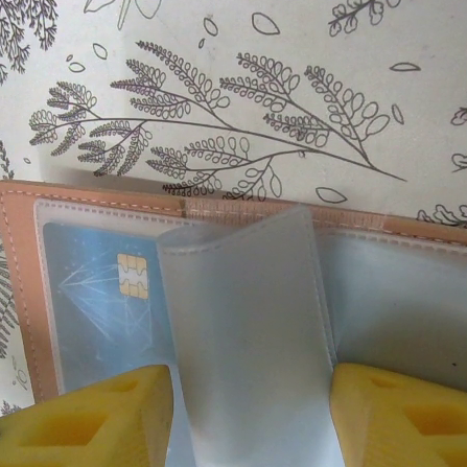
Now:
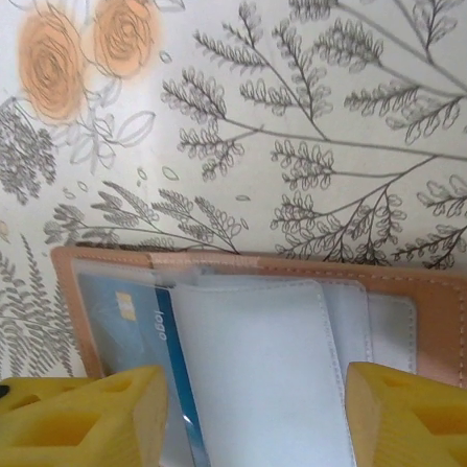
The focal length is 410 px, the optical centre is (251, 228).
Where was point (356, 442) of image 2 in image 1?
on the gripper
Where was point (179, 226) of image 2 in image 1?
[265, 118]
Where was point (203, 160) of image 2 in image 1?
out of view
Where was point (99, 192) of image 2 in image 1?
[128, 61]
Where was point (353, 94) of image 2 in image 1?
out of view
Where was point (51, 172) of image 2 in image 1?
[49, 29]
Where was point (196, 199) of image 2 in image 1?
[310, 69]
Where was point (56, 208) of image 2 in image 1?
[53, 88]
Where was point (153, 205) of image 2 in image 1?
[222, 81]
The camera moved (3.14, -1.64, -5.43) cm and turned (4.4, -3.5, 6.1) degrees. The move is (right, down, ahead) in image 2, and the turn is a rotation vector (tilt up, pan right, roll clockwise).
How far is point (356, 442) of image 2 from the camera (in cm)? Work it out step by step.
Same point in image 1: it moves with the camera, so can't triangulate
Depth by eye ≈ 8.7 cm
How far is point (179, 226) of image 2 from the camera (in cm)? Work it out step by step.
Same point in image 1: (265, 118)
Lens distortion: small
Corrected for the turn = (265, 118) rotated by (-4.4, 3.5, -6.1) degrees = (280, 149)
Parallax in x = 280 - 179 = 101 px
Pixels from centre = 280 - 251 = 29 px
Depth = (focal length × move right - pixels from centre × move ahead) / parallax = (410 × 3.14 - 29 × (-5.43)) / 101 = (1287.4 - (-157.47)) / 101 = 1444.87 / 101 = 14.3 cm
